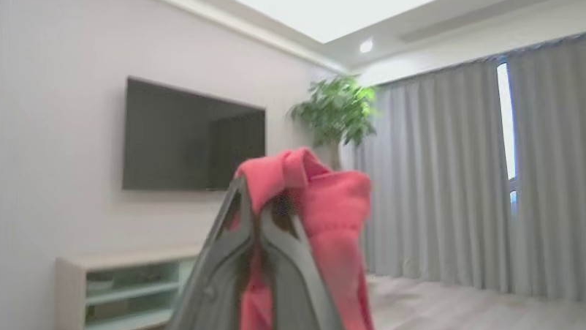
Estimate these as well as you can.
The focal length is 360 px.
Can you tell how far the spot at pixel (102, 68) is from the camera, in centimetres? 209.6 cm.
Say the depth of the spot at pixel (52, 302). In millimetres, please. 1813 mm.
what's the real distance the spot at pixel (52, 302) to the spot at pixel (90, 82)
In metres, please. 1.268 m.
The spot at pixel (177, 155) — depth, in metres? 2.354 m.
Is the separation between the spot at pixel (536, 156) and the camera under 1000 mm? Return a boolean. False
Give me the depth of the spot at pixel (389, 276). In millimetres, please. 3701 mm.
